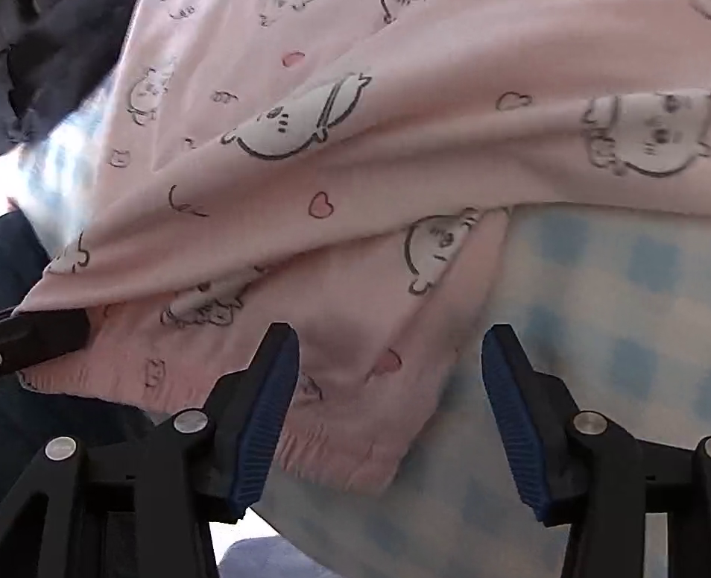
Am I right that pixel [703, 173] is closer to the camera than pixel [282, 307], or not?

yes

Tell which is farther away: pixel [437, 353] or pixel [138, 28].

pixel [138, 28]

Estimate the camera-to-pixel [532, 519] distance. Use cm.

12.4 centimetres

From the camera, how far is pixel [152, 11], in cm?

25.1 centimetres

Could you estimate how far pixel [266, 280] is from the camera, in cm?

17.0 centimetres

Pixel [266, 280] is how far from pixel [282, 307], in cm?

1.3 centimetres

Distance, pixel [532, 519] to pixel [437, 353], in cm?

6.4 centimetres

